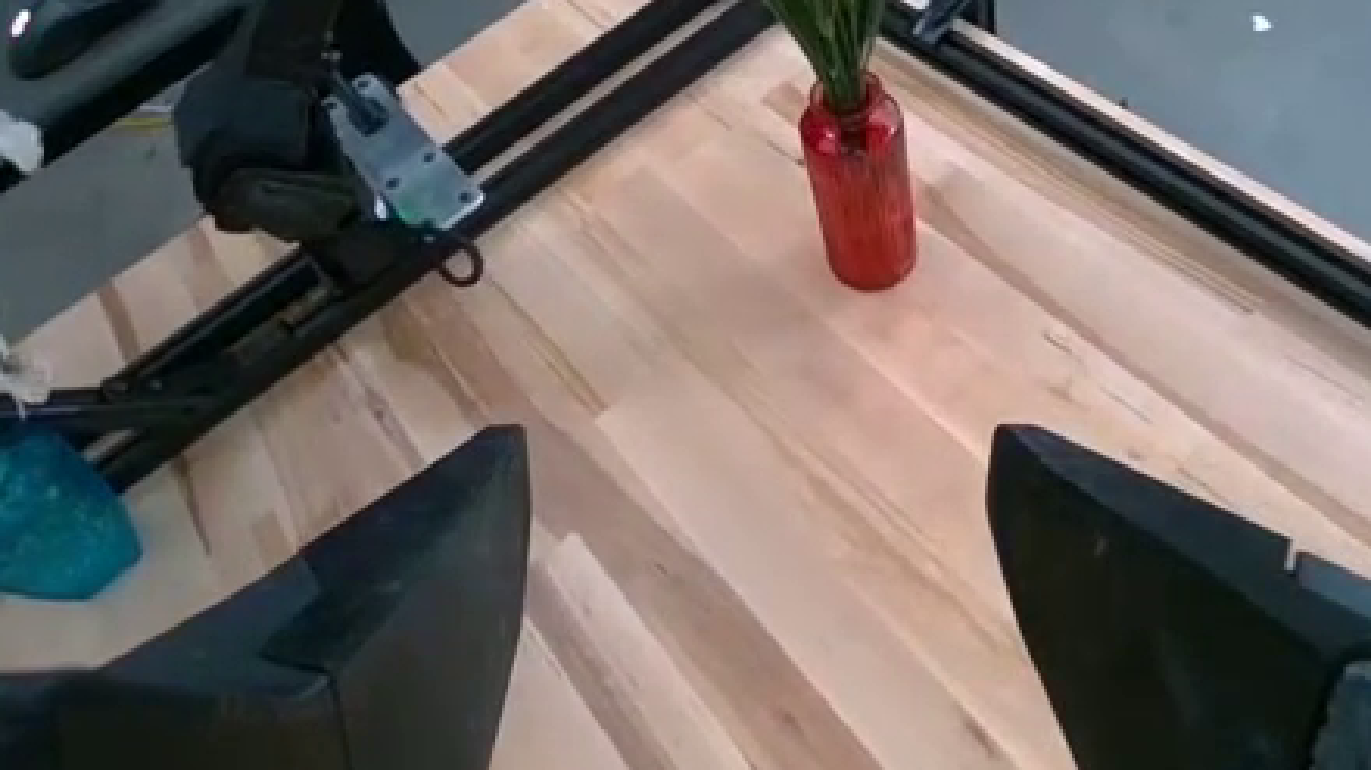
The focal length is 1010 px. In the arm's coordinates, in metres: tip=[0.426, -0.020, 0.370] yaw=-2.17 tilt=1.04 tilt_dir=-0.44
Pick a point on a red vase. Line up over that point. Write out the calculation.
Red vase: at (858, 141)
Going straight down, the gripper lands: below the image
Offset right in the image ~ 0.005 m
Offset up in the image ~ 0.310 m
Image right, in the arm's axes = (cos(yaw), sin(yaw)) = (cos(-2.17), sin(-2.17)) = (-0.564, -0.826)
Image up, in the arm's axes = (-sin(yaw), cos(yaw)) = (0.826, -0.564)
Move = offset right * image right + offset up * image up = 0.005 * (-0.564, -0.826) + 0.310 * (0.826, -0.564) = (0.253, -0.179) m
New position = tip + move = (0.426, -0.020) + (0.253, -0.179) = (0.679, -0.199) m
Length of the move = sqrt(0.253**2 + (-0.179)**2) = 0.310 m
Lined up already (within 0.02 m)? 0.310 >= 0.02, so no
